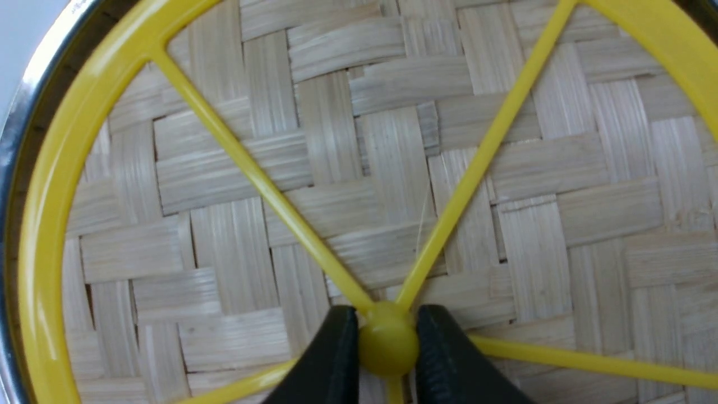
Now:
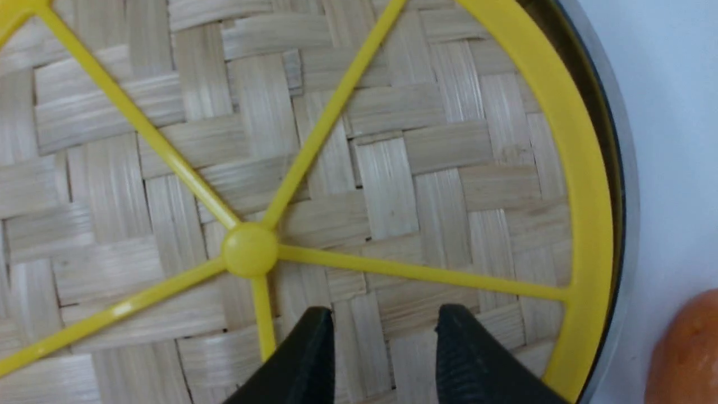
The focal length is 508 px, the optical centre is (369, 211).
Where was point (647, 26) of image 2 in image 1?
out of view
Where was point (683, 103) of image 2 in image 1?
out of view
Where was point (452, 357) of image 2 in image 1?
on the gripper
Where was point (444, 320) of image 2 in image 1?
on the gripper
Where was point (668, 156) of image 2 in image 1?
out of view
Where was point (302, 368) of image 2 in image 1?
on the gripper
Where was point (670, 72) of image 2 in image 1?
out of view
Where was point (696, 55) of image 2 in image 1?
out of view
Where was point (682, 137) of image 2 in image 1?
out of view
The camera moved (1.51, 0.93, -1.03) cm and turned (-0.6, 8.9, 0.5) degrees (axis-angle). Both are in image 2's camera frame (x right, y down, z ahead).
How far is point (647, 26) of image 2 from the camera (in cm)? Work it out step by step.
Match in image 1: out of view, so can't triangulate
Depth by eye ≈ 26.8 cm
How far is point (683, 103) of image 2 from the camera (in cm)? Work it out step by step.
Match in image 1: out of view, so can't triangulate
Depth by eye ≈ 28.0 cm
